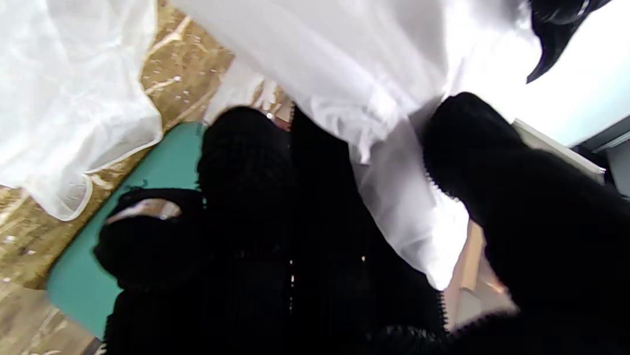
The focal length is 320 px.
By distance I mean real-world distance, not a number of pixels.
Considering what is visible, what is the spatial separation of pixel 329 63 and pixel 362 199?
40 millimetres

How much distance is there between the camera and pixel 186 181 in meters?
0.33

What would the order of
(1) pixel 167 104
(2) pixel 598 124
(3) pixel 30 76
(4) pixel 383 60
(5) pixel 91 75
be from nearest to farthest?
(4) pixel 383 60, (3) pixel 30 76, (5) pixel 91 75, (1) pixel 167 104, (2) pixel 598 124

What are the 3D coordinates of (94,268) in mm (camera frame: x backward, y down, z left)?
(-293, 81, 197)

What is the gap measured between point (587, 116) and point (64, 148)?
3266mm

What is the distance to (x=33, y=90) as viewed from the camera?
0.18m

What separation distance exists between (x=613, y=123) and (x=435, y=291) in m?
3.37

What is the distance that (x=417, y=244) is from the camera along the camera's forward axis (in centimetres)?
9.6

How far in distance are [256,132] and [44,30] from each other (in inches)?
6.71

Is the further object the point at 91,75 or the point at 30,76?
the point at 91,75

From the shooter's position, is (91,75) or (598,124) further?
(598,124)

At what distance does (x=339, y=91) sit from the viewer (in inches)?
3.25

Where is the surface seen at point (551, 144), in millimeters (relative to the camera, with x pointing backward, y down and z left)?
(-1160, -125, -894)

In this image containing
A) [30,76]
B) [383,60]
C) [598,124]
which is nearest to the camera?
[383,60]

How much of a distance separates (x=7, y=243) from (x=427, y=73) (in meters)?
0.29

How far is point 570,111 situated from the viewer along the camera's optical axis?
2.42 meters

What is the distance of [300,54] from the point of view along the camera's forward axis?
0.08m

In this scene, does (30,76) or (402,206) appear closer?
(402,206)

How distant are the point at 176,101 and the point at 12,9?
17.9cm

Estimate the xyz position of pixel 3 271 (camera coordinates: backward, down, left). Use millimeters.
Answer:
(-241, 70, 230)

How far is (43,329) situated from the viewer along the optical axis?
1.136ft

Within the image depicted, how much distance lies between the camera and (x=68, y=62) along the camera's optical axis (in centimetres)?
19.4

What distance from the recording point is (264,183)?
0.08 meters
